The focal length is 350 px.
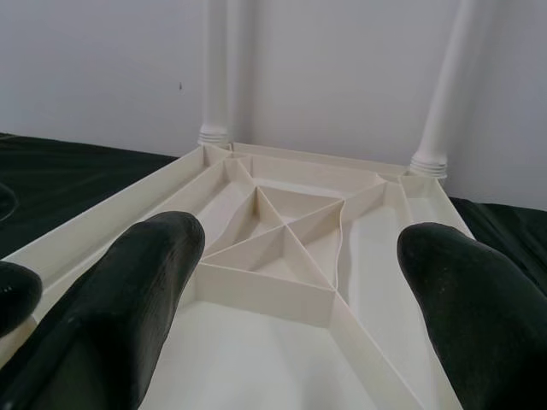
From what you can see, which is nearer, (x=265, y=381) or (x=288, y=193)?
(x=265, y=381)

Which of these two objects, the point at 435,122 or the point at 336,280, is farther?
the point at 435,122

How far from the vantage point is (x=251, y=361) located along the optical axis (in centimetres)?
22.3

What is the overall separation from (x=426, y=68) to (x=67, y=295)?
532mm

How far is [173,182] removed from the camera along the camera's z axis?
1.481 feet

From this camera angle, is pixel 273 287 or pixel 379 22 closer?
pixel 273 287

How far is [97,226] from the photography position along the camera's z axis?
0.318 metres

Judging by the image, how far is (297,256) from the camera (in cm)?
30.7

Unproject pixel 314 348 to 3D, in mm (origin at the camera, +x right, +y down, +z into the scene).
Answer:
(27, 101, 237)

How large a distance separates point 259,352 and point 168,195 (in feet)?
0.859

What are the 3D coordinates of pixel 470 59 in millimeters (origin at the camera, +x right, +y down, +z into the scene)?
(258, -186, 458)

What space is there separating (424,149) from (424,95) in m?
0.076

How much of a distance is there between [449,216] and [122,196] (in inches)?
13.85

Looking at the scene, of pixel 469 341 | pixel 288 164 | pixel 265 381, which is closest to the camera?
pixel 469 341

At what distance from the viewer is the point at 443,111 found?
1.594 ft

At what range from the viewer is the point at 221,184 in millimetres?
488

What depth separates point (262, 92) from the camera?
1.867 ft

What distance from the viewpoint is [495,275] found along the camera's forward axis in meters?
0.068

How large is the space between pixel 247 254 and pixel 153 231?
0.773 feet

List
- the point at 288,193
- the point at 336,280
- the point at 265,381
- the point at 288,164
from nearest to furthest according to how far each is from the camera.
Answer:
the point at 265,381
the point at 336,280
the point at 288,193
the point at 288,164

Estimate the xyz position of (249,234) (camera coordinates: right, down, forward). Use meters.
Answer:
(-0.028, 0.037, 0.372)

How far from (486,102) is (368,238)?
0.907 feet

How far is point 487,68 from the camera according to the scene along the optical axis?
0.461 m
